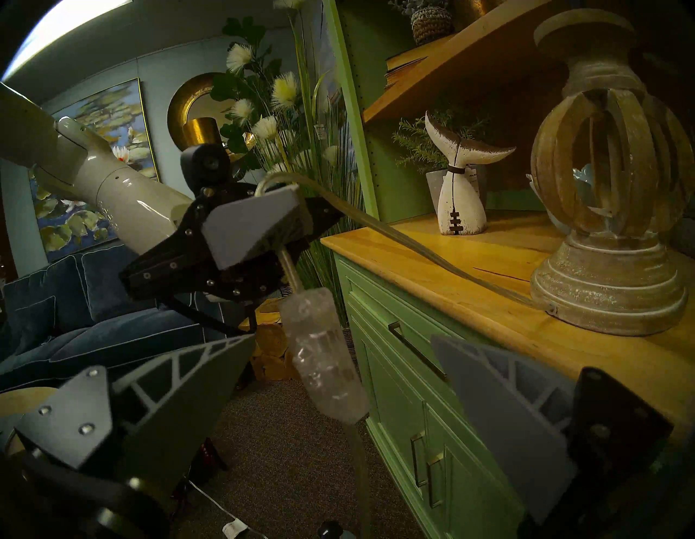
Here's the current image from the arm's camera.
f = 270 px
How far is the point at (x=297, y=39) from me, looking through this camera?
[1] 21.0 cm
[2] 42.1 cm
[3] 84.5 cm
3
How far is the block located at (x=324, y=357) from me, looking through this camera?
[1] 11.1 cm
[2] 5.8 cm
1
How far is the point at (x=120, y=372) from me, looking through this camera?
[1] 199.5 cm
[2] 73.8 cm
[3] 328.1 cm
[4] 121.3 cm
4
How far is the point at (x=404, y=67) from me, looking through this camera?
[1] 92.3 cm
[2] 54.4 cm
2
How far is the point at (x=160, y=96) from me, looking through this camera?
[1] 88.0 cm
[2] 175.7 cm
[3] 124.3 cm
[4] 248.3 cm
2
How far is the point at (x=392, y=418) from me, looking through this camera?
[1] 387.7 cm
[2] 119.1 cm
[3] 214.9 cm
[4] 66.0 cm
4
